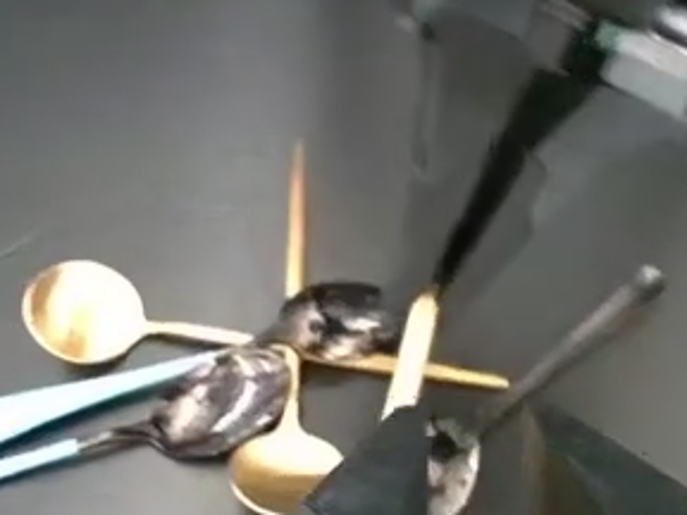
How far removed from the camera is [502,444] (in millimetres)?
274

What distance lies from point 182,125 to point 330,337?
13.1 cm

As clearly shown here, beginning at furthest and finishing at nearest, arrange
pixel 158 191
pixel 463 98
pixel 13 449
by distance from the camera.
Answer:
1. pixel 158 191
2. pixel 13 449
3. pixel 463 98

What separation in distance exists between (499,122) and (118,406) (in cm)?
17.6

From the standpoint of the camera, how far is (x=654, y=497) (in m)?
0.072

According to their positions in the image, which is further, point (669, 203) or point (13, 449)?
point (669, 203)

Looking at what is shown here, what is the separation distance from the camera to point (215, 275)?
30.9 cm

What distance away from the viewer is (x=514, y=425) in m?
0.278

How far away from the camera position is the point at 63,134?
347mm

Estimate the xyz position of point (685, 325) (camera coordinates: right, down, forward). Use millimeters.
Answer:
(140, 28, 304)

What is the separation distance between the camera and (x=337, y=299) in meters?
0.295

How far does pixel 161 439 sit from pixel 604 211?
8.20 inches

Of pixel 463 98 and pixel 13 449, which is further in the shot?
pixel 13 449

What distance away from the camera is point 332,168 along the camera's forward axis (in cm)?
34.3

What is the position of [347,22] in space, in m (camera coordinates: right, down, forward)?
(0.003, -0.118, 0.398)

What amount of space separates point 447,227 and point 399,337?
11.2 centimetres

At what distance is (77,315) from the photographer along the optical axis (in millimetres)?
284

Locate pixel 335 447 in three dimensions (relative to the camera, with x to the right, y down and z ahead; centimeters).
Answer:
(-0.3, 6.6, 26.7)

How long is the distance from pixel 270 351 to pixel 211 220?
0.076 metres

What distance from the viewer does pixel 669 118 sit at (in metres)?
0.163

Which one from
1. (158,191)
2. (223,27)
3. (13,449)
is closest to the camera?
(13,449)

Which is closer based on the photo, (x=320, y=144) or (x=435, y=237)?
(x=435, y=237)

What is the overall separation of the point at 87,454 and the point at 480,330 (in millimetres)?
150
